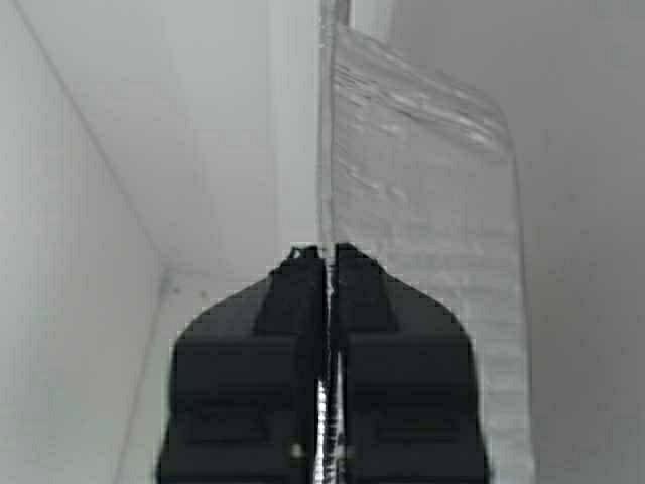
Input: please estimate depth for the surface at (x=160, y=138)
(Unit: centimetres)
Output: 48.1
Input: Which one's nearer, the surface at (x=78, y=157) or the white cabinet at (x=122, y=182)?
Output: surface at (x=78, y=157)
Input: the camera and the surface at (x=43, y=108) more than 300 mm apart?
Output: Yep
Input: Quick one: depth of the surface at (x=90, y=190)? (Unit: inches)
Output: 18.5
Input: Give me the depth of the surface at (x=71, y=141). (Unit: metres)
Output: 0.431
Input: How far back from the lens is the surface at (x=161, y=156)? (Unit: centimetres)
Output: 50.3
